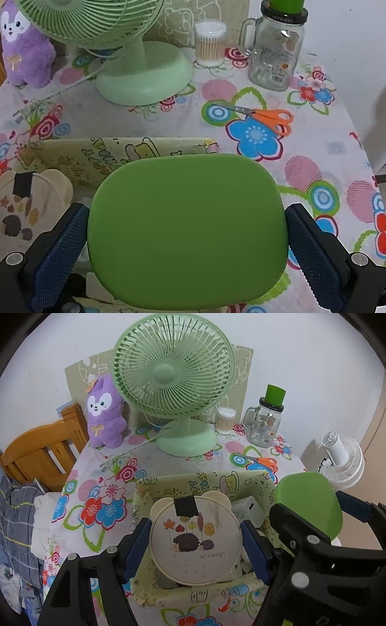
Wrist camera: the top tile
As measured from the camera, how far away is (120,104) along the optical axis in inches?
15.13

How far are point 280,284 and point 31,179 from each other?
0.822ft

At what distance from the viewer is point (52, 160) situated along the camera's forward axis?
0.779 ft

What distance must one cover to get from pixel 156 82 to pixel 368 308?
0.391 m

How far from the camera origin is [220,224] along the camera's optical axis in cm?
10.6

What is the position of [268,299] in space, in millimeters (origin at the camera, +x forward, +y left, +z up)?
(224, -78, -151)

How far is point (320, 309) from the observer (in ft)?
0.690

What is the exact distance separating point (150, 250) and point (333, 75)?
61.7cm

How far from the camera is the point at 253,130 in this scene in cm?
35.1

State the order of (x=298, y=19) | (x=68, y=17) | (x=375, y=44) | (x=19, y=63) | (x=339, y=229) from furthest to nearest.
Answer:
(x=375, y=44) → (x=19, y=63) → (x=298, y=19) → (x=339, y=229) → (x=68, y=17)

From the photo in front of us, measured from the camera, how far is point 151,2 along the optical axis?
0.226 m

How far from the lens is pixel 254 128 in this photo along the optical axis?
35.2cm

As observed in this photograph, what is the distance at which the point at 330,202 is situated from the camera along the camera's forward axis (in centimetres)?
28.3

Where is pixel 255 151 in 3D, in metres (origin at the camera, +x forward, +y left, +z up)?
(0.330, -0.083, 0.005)

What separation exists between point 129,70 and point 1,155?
266 millimetres

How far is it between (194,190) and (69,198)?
84 millimetres

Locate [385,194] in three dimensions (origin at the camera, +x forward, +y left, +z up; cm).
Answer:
(103.5, -101.7, -22.5)

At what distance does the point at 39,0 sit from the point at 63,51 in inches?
12.12

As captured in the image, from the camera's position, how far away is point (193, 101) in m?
0.386

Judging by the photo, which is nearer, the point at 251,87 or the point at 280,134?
the point at 280,134

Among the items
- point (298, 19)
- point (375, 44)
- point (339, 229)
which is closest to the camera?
point (339, 229)

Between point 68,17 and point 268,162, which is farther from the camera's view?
point 268,162
